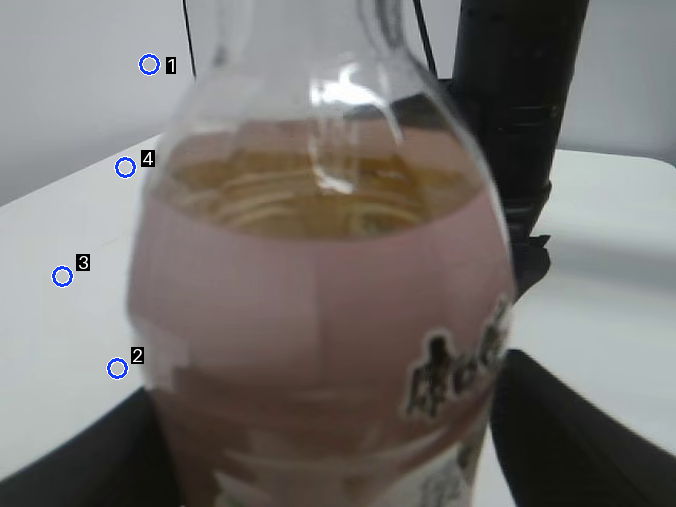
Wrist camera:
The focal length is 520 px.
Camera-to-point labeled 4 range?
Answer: 46.9 cm.
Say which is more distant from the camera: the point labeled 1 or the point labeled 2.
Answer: The point labeled 1.
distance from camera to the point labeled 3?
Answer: 31.1 cm.
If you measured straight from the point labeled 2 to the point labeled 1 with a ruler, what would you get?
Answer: 42.8 cm.
